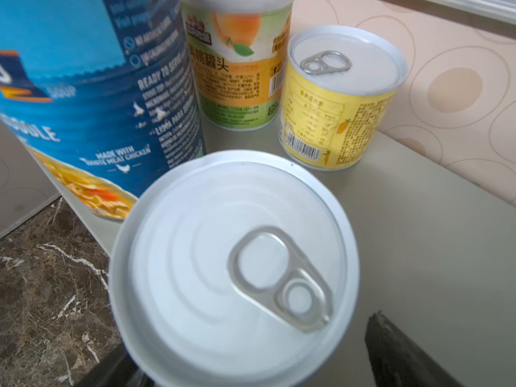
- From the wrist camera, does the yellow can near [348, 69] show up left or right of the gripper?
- Hmm, right.
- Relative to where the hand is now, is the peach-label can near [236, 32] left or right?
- Easy: left.
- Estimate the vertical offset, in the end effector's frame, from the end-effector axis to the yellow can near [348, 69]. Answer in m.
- It's 0.092m up in the gripper's frame.
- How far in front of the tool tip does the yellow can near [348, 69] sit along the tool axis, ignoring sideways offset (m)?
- Close to 0.091m.
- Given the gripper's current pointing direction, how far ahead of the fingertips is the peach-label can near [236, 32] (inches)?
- About 3.8in.
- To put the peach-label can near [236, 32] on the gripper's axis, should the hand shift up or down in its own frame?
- Move the gripper up.
